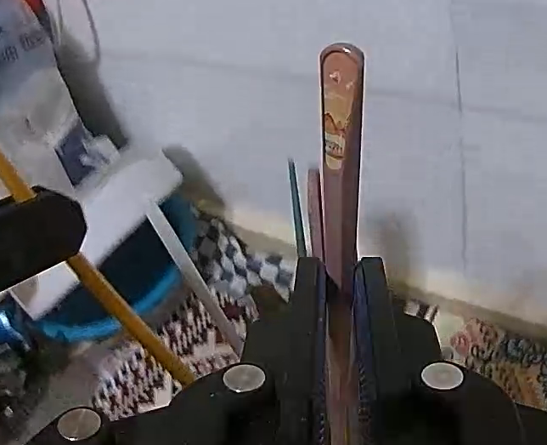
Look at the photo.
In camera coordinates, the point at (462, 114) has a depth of 0.27 m.
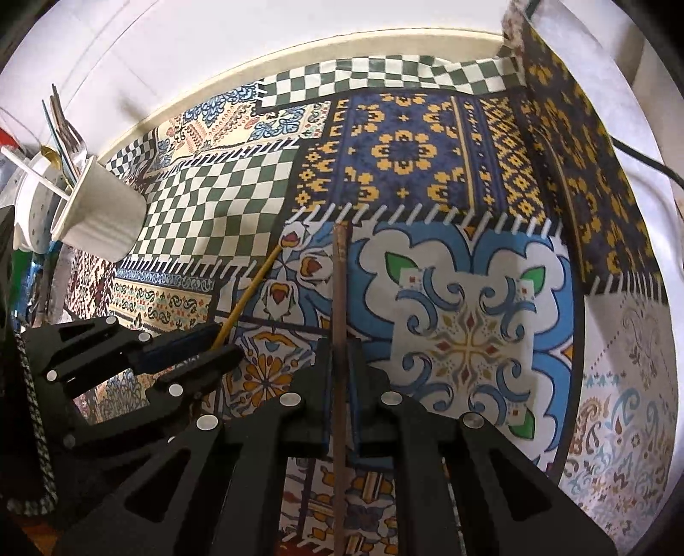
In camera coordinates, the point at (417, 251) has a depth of 0.13 m.
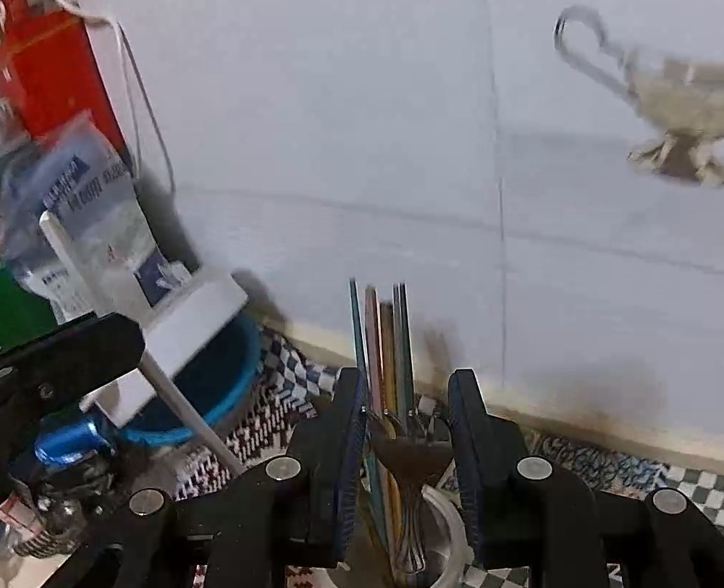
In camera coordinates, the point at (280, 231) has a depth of 0.39 m.
